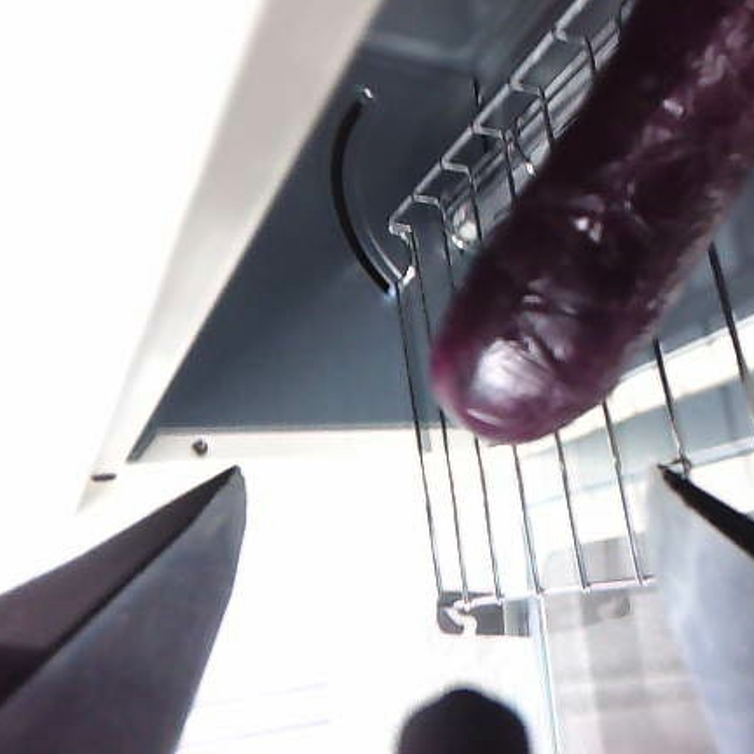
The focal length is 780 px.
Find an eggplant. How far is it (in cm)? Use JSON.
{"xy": [634, 198], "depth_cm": 14.3}
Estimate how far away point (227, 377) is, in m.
0.30
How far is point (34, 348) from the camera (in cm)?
16.2
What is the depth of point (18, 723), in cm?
7.1
